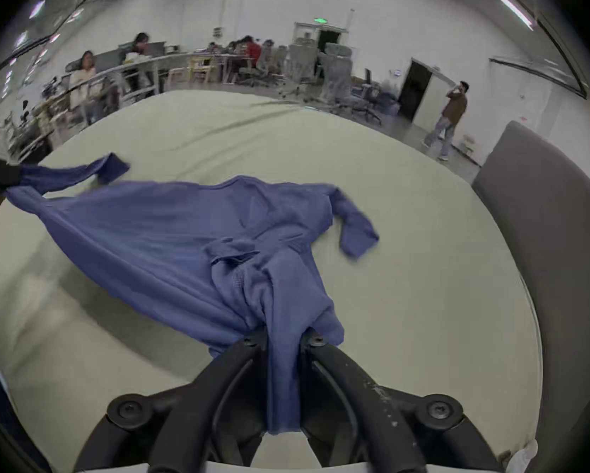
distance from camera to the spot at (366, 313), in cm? 25.3 centimeters
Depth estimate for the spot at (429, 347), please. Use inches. 9.1 inches
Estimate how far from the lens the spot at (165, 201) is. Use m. 0.275 meters
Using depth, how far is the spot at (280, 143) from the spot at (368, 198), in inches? 11.0 inches
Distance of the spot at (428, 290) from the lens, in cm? 30.4 centimeters
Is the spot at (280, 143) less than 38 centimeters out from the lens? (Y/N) N
